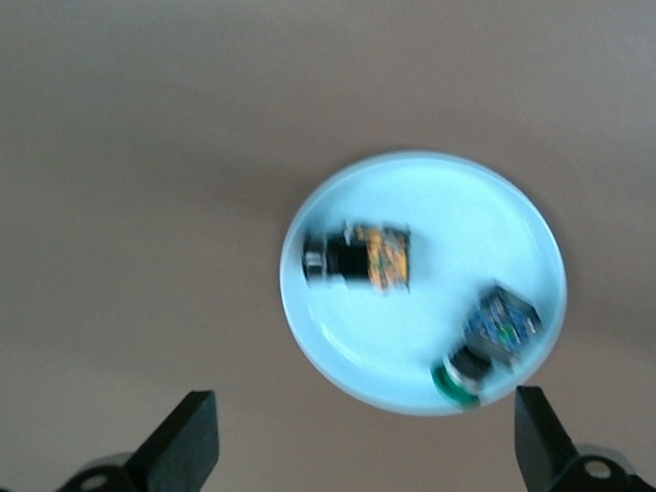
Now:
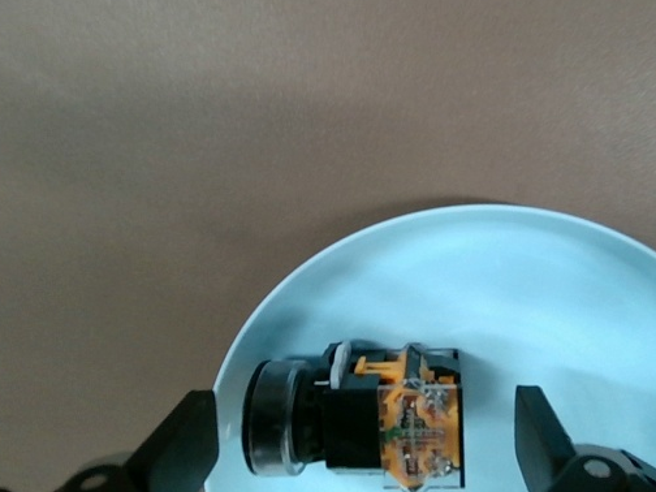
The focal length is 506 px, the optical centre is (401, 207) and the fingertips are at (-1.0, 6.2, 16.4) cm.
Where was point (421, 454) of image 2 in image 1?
[389, 277]
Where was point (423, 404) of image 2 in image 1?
[391, 253]
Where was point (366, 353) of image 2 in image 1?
[362, 227]
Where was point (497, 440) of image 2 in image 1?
[428, 274]
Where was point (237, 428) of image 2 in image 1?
[297, 265]
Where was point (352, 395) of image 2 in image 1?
[356, 248]
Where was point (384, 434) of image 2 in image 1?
[371, 267]
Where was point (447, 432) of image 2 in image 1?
[401, 267]
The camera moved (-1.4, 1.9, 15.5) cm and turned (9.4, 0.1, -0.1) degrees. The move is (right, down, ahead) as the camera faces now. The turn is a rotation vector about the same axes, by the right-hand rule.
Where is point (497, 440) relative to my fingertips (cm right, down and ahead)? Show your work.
Match in image 1: (428, 274)
Lens distortion: small
Without the rotation = (428, 274) rotated by (-9.4, -0.1, 0.1) degrees = (428, 361)
Parallax in y = 361 - 440 = -79 px
Pixels from centre = 361 - 207 = 154 px
Depth = (focal length × move down - pixels from centre × move ahead) / parallax = (506 × 1.9 - 154 × 15.5) / (-79) = (961.4 - 2387) / (-79) = -1425.6 / (-79) = 18.0 cm
Right of the camera = (x - centre x) × depth / focal length = (497 - 401) × 18.0 / 506 = 3.4 cm
Down from the camera = (y - centre y) × depth / focal length = (440 - 207) × 18.0 / 506 = 8.3 cm
From the fingertips = (right, down, depth) - fingertips = (3.4, 8.3, 18.0) - (-1.0, 6.2, 16.4) = (4.4, 2.1, 1.6) cm
Between the fingers? no
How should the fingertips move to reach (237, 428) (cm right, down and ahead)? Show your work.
Match in image 1: (297, 265)
Lens distortion: small
Without the rotation = (297, 265) rotated by (-9.4, -0.1, 0.1) degrees = (292, 351)
Parallax in y = 351 - 428 = -77 px
Pixels from centre = 351 - 207 = 144 px
Depth = (focal length × move down - pixels from centre × move ahead) / parallax = (506 × 1.9 - 144 × 15.5) / (-77) = (961.4 - 2232) / (-77) = -1270.6 / (-77) = 16.5 cm
Right of the camera = (x - centre x) × depth / focal length = (237 - 401) × 16.5 / 506 = -5.3 cm
Down from the camera = (y - centre y) × depth / focal length = (428 - 207) × 16.5 / 506 = 7.2 cm
From the fingertips = (right, down, depth) - fingertips = (-5.3, 7.2, 16.5) - (-1.0, 6.2, 16.4) = (-4.3, 1.0, 0.1) cm
Between the fingers? maybe
